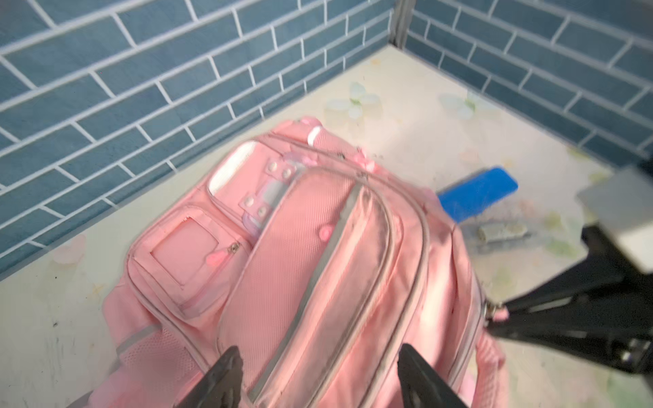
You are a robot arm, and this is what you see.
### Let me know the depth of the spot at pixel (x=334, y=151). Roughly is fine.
35 cm from the camera.

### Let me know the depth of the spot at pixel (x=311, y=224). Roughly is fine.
27 cm from the camera.

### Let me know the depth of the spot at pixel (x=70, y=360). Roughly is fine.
31 cm from the camera.

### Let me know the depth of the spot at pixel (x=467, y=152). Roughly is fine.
43 cm from the camera.

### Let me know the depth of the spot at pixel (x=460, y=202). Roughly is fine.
37 cm from the camera.

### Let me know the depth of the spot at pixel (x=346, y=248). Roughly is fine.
22 cm from the camera.

